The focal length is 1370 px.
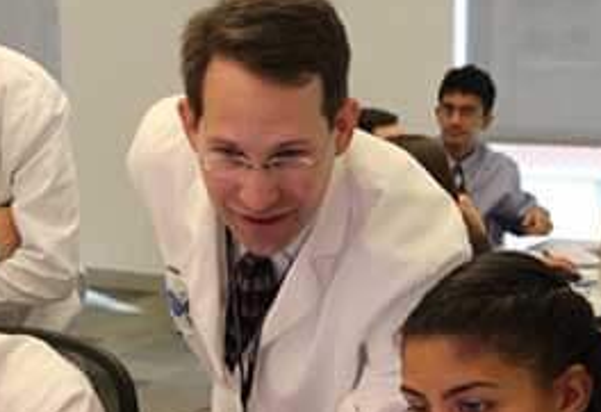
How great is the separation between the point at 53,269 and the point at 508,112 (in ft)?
12.2

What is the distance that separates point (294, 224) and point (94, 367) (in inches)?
19.2

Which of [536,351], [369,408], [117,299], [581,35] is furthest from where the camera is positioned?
[117,299]

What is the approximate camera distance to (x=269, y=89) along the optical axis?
138 cm

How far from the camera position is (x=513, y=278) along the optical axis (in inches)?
53.4

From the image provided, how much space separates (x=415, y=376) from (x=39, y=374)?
515 millimetres

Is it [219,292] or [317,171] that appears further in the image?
[219,292]

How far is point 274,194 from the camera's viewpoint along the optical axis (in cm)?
142

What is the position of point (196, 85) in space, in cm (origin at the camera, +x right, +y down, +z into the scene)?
(-11, -13, 147)

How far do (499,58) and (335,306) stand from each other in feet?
13.9

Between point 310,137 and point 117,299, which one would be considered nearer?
point 310,137

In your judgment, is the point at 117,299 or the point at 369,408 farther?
the point at 117,299

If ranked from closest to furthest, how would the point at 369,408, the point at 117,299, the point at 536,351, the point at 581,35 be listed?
the point at 536,351 < the point at 369,408 < the point at 581,35 < the point at 117,299

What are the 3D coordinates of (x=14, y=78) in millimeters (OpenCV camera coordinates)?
(-500, -225, 2374)

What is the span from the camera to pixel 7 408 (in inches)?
61.8

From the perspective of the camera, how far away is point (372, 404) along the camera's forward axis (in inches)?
63.8

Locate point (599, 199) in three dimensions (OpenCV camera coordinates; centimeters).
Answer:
(121, -2, 573)

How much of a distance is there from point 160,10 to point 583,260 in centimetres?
315

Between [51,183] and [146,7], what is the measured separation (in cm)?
425

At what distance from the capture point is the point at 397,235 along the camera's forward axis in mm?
1641

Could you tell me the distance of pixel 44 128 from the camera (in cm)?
237

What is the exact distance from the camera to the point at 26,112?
2.35 meters

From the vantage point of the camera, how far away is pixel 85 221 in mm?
6930
